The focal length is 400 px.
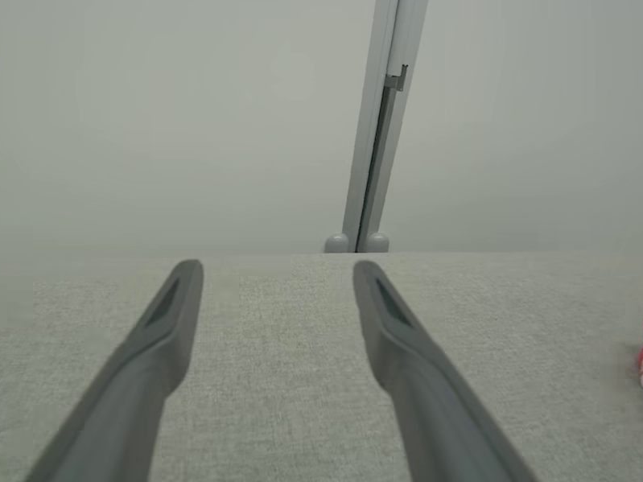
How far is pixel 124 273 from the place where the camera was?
29.0 centimetres

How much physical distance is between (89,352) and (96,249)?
1.394 ft

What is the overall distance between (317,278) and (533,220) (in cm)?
56.5

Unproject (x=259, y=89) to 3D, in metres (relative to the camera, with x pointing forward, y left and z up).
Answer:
(0.521, 0.083, 0.202)

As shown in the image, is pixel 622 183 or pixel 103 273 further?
pixel 622 183

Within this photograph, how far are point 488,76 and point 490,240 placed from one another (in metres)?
0.283

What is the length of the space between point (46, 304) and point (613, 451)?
0.329m

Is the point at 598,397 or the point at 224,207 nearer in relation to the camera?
the point at 598,397

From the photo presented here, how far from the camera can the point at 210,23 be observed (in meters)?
0.472

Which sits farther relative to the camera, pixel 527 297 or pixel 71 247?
pixel 71 247

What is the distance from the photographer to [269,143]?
0.557m

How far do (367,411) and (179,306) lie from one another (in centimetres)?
14.1

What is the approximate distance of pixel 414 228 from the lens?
68.3 centimetres

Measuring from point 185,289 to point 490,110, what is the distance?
24.75 inches

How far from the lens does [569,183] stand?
698mm

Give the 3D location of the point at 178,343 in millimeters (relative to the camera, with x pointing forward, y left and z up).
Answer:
(76, 28, -21)

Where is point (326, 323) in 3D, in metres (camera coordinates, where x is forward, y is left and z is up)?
(0.251, -0.003, -0.053)

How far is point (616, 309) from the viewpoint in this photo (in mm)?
306

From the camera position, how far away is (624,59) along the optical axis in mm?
611

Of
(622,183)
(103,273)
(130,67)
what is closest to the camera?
(103,273)

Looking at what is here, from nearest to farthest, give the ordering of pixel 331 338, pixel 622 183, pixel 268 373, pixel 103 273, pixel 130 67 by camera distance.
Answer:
pixel 268 373
pixel 331 338
pixel 103 273
pixel 130 67
pixel 622 183

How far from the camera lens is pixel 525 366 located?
23.3 centimetres

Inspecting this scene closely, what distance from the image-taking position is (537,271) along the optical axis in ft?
1.163
